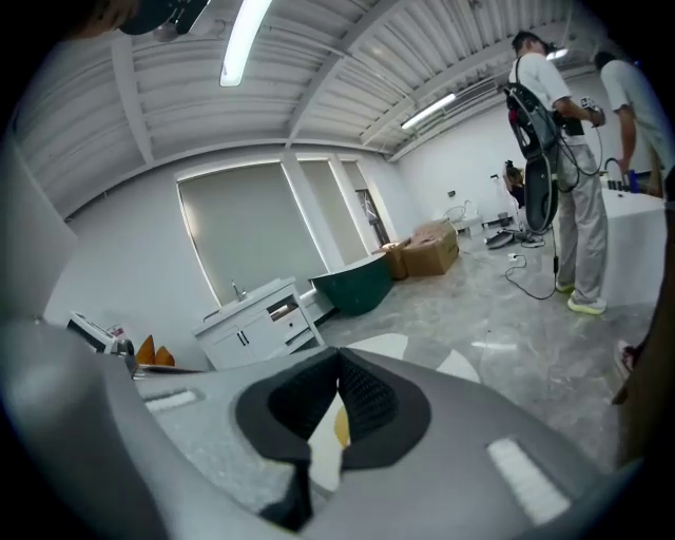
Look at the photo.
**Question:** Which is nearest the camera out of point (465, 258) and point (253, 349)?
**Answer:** Point (253, 349)

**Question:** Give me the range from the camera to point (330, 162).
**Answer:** Approximately 8.9 feet

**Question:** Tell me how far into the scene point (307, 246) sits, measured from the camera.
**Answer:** Approximately 7.7 feet

